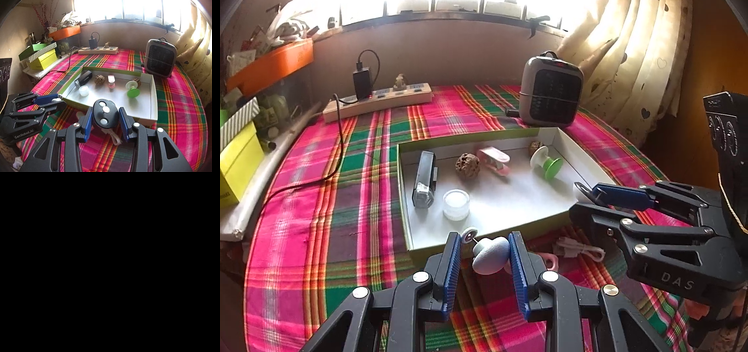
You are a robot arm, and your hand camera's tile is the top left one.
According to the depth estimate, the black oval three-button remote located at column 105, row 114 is 11 centimetres from the camera.
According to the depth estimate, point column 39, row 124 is 7 centimetres from the camera.
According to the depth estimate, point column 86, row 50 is 47 centimetres from the camera.
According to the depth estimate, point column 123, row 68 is 31 centimetres from the camera.
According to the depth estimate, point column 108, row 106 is 12 centimetres from the camera.
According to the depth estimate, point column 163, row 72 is 23 centimetres from the camera.
